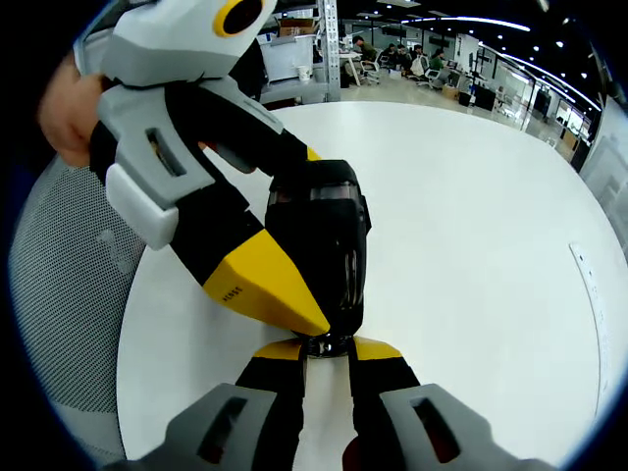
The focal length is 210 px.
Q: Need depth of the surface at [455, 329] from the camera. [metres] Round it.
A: 0.12 metres
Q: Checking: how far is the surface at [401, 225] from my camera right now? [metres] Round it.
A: 0.18 metres
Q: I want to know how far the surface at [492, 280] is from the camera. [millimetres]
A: 134 millimetres
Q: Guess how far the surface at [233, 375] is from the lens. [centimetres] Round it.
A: 11 centimetres
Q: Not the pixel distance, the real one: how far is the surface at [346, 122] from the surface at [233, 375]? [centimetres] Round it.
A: 38 centimetres
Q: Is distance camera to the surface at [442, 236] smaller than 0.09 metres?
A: no
